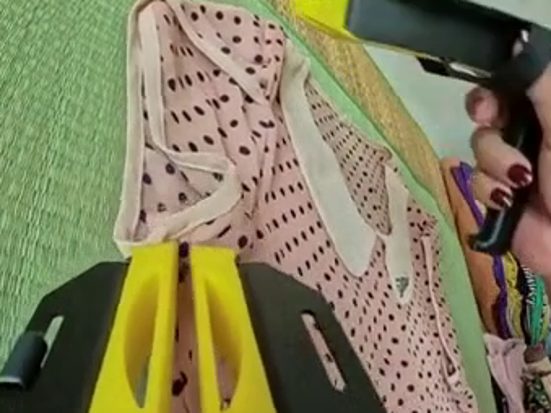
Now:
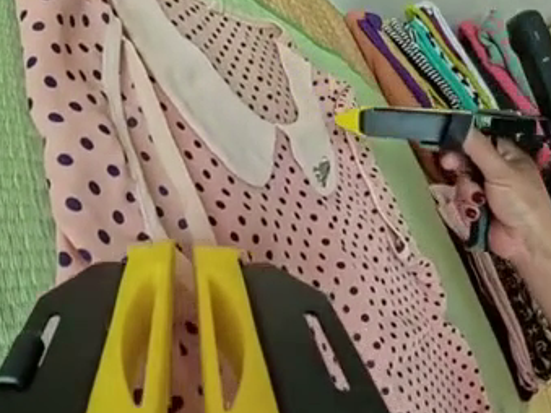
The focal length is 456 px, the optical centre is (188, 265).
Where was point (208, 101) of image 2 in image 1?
[332, 195]
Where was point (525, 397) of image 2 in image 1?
out of view
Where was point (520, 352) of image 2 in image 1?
out of view
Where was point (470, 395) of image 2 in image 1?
out of view
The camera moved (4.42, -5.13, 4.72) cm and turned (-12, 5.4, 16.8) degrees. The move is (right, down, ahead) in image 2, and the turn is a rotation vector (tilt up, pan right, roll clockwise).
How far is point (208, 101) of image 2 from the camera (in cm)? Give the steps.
Same point in image 1: (332, 195)
Lens distortion: too large to triangulate
Depth by eye ≈ 36.1 cm
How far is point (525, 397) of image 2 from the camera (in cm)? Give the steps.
Same point in image 1: out of view, so can't triangulate
Depth by eye ≈ 83.5 cm
